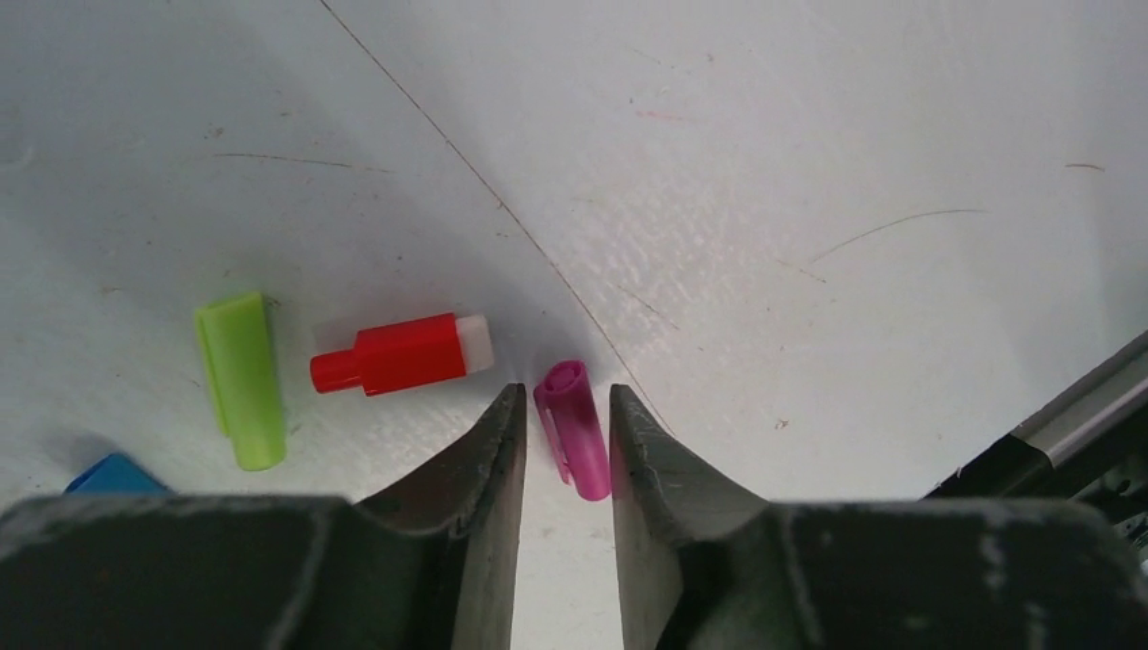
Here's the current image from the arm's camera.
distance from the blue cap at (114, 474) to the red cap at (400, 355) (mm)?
71
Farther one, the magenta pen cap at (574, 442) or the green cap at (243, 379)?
magenta pen cap
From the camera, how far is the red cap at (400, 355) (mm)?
132
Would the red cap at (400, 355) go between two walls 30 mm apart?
Yes.
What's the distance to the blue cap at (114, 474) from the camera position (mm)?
132
